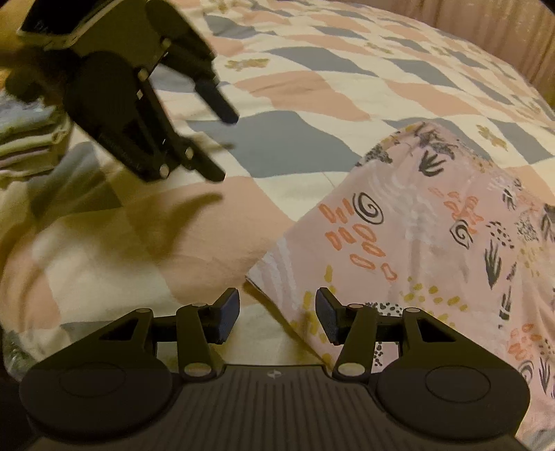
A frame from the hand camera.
does the camera sit more than 0.3 metres from the spot at <311, 285> Answer: nope
Kindly provide the distance between the spot at <133, 176> and the spot at <311, 285>. Answer: ~0.210 metres
what depth is the spot at <133, 176> at Answer: ~0.240 metres
What's the camera depth reading for the spot at <153, 231>? Answer: ~0.216 metres
Who is nearer to the camera, the spot at <263, 109> or the spot at <121, 312>? Answer: the spot at <121, 312>
How far off is the spot at <121, 312> from the spot at <237, 129>? Answer: ~0.230 metres
What distance is the spot at <151, 105> from the camera at? Answer: ~0.125 metres
does the spot at <237, 129> exceed 0.48 metres in distance from the camera Answer: nope
